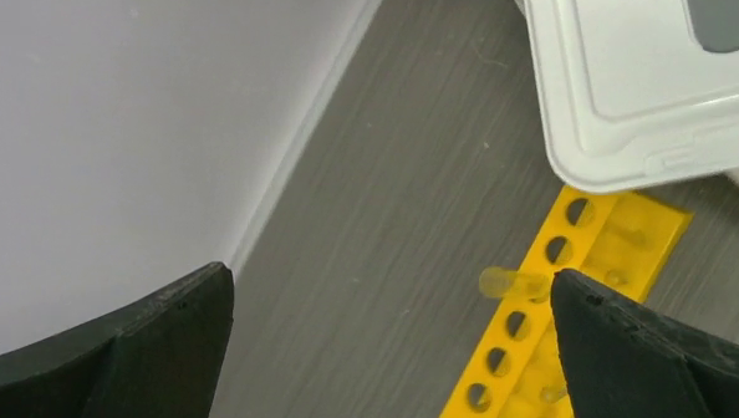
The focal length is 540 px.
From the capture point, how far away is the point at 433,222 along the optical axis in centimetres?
54.5

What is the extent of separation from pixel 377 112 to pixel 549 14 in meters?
0.290

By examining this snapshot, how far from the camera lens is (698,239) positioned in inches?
16.13

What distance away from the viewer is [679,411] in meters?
0.079

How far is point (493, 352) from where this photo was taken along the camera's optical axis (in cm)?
40.9

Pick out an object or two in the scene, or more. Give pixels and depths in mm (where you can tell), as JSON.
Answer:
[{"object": "small clear plastic tube", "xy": [509, 281]}, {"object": "yellow six-hole tube rack", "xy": [631, 233], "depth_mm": 425}]

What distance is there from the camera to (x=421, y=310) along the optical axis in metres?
0.540

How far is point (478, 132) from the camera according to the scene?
530 mm

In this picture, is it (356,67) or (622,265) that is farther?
(356,67)

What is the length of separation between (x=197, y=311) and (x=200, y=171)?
1.694ft

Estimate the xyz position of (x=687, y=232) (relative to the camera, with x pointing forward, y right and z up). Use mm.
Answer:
(415, 255, -19)

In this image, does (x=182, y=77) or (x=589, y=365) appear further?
(x=182, y=77)

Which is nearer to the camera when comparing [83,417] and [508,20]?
[83,417]

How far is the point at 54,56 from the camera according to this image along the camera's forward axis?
0.458m

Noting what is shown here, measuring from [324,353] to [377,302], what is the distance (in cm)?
9.1

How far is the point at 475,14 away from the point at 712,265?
0.326 m

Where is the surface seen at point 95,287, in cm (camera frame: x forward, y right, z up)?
(60.0, -29.8, -8.6)

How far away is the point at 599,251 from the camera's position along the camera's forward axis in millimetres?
436
